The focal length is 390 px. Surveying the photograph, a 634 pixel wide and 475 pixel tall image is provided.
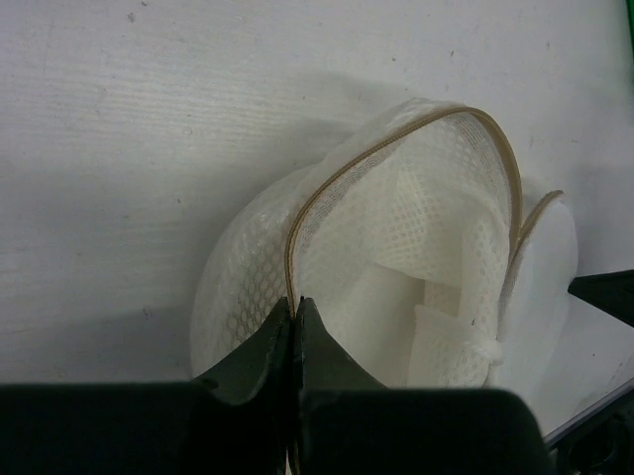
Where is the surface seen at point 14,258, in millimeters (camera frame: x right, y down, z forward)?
(-97, 6, 120)

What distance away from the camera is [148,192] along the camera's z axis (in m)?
0.138

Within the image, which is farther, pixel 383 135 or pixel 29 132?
pixel 383 135

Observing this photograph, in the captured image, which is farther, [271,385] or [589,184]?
[589,184]

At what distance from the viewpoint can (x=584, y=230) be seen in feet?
1.109

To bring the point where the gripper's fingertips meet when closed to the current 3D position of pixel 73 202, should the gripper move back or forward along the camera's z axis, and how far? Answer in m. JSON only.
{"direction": "back", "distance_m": 0.022}

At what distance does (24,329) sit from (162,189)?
63 millimetres

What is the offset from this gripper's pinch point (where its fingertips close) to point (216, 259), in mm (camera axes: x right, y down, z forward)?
(-34, -17, 6)

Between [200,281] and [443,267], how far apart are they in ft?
0.405

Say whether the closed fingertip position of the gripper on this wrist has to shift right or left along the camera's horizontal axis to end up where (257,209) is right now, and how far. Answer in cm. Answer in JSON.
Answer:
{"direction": "left", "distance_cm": 1.8}

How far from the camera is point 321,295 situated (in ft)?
0.600

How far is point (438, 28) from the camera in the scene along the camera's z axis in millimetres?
203

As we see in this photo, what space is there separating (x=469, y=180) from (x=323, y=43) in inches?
3.73

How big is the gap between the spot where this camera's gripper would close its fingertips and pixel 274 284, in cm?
1.3

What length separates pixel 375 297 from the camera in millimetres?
204

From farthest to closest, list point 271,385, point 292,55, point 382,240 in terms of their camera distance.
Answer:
point 382,240 > point 292,55 > point 271,385

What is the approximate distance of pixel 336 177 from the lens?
0.540 feet

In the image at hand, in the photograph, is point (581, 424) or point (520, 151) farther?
point (581, 424)

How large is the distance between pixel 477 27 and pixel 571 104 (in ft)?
0.406

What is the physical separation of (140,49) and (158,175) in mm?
42

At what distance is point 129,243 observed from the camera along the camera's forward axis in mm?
137

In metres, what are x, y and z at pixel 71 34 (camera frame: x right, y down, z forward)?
(-0.078, -0.064, 0.119)

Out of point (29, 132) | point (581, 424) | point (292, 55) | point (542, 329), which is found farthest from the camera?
point (581, 424)

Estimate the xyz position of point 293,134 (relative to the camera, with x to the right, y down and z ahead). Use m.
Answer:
(-0.013, -0.046, 0.166)

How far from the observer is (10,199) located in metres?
0.117

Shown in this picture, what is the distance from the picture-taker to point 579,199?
32.3cm

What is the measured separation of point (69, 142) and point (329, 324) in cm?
13.0
